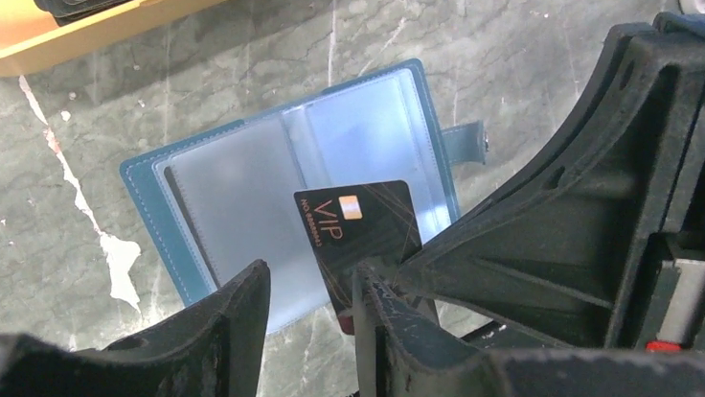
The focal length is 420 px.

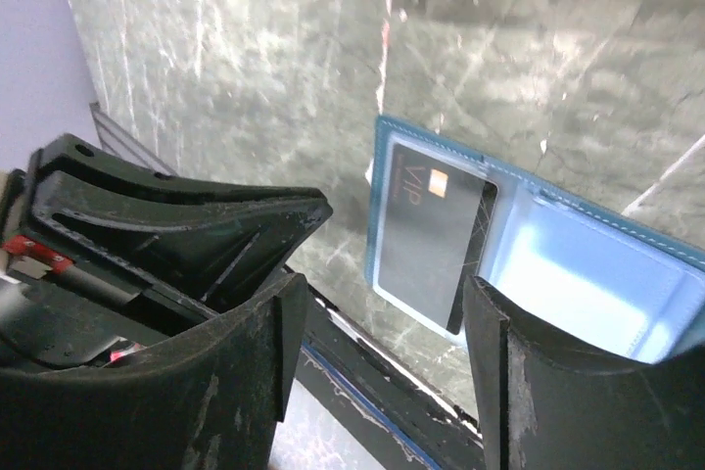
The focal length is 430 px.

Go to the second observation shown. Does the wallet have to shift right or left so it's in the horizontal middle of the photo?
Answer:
Left
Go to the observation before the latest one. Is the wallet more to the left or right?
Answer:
Left
